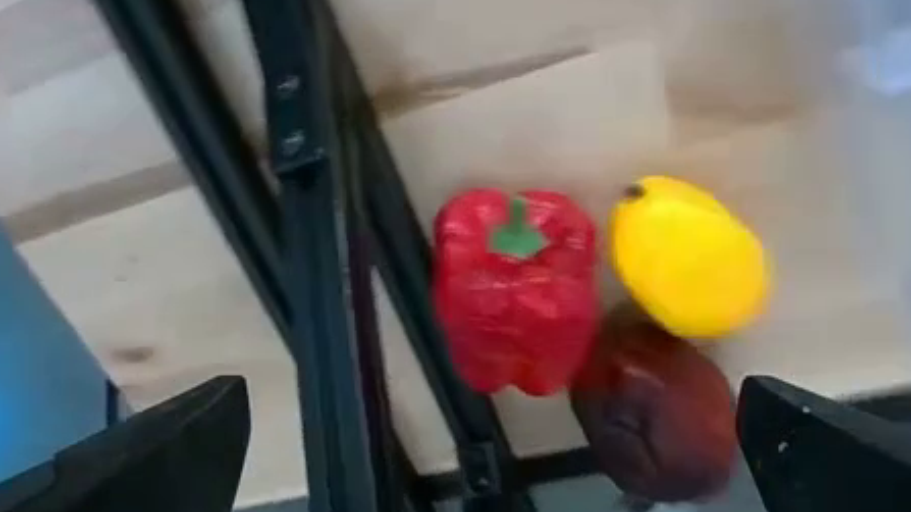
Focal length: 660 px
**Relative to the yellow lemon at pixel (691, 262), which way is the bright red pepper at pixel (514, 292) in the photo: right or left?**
Left

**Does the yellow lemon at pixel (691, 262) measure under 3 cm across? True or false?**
False

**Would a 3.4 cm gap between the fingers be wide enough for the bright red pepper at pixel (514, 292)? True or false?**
False

